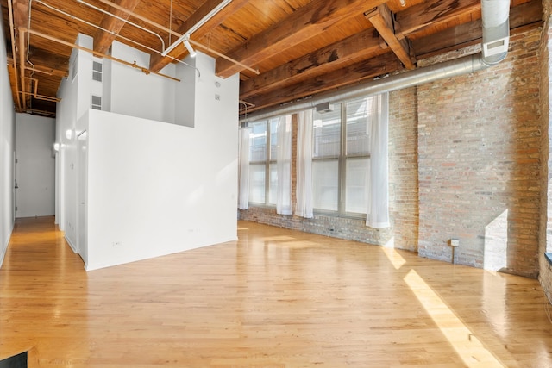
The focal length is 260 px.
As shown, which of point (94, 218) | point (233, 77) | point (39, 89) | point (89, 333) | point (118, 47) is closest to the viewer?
point (89, 333)

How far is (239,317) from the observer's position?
8.28 feet

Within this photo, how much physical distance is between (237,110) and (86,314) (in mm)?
4502

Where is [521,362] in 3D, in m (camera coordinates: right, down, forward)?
(1.82, 1.32, 1.95)

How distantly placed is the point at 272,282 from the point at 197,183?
2.61m

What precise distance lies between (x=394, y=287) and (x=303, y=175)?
12.5 feet

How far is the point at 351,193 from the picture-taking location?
599cm

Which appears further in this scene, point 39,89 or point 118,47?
point 39,89

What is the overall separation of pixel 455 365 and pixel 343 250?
3.22 meters

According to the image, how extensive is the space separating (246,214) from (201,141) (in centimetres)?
391

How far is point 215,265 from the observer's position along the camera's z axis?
408cm

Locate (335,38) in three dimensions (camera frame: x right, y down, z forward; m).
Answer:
(1.03, -2.49, 4.52)

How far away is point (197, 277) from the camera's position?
11.8ft

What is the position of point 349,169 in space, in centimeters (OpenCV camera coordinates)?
(168, -33, 600)

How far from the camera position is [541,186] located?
140 inches

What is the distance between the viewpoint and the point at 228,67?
5.02 m

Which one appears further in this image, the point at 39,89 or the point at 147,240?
the point at 39,89

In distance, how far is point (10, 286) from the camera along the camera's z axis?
124 inches

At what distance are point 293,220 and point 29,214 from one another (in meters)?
8.67

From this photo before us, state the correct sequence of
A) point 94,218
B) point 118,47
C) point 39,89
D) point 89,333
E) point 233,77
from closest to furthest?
point 89,333 → point 94,218 → point 118,47 → point 233,77 → point 39,89

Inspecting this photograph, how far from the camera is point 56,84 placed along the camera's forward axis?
6801 millimetres

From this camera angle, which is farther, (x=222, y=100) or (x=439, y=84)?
(x=222, y=100)

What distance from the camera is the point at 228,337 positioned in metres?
2.20
